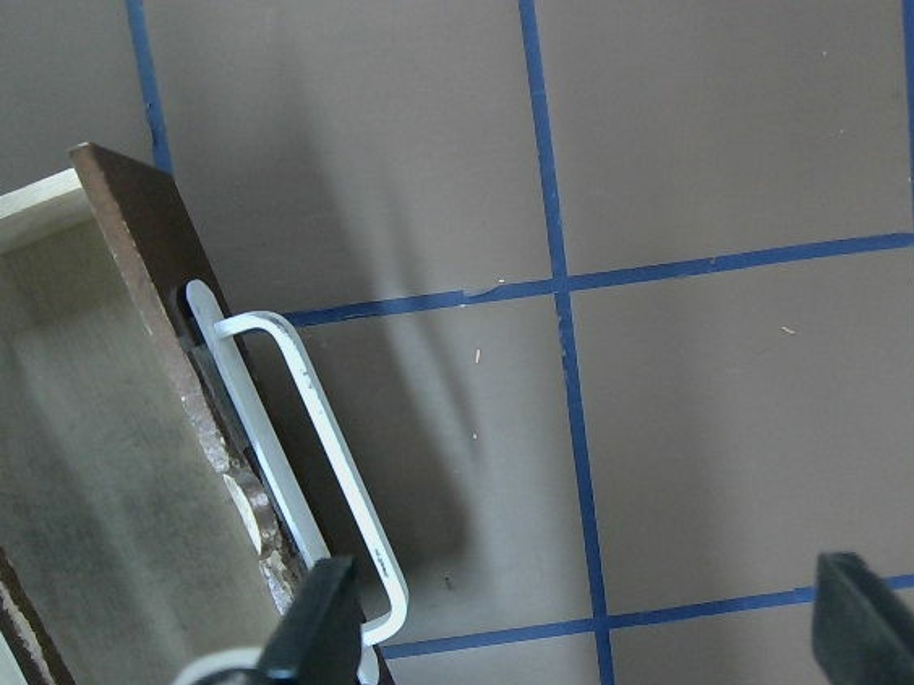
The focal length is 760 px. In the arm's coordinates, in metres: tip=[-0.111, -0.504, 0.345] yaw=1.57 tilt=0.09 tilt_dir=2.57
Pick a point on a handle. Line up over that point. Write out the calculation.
Handle: at (344, 455)
Going straight down, the gripper lands at: (535, 378)
Error right in the picture: about -0.092 m
Error up in the picture: about -0.014 m
Picture right, in the arm's axes = (cos(yaw), sin(yaw)) = (cos(1.57), sin(1.57)) = (0.001, 1.000)
Picture up, in the arm's axes = (-sin(yaw), cos(yaw)) = (-1.000, 0.001)
Move = error right * picture right + error up * picture up = -0.092 * (0.001, 1.000) + (-0.014) * (-1.000, 0.001) = (0.014, -0.092) m
Goal = tip + move = (-0.111, -0.504) + (0.014, -0.092) = (-0.097, -0.596) m
Length of the move = sqrt(0.014^2 + (-0.092)^2) = 0.093 m
Lined up already (within 0.02 m)? 0.093 >= 0.02, so no
